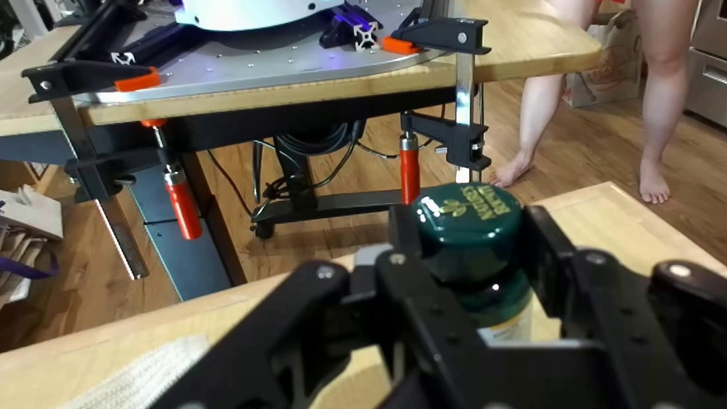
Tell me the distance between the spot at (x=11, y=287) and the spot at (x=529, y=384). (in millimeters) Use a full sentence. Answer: From the spot at (x=11, y=287) to the spot at (x=529, y=384) it is 1695 mm.
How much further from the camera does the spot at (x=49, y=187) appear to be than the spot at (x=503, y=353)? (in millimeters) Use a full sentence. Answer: The spot at (x=49, y=187) sits deeper in the scene than the spot at (x=503, y=353), by 1983 mm.
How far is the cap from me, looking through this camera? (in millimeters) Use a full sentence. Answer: The photo places the cap at a depth of 155 mm.
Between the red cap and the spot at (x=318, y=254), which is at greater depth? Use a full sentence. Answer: This image doesn't seem to have a red cap in it.
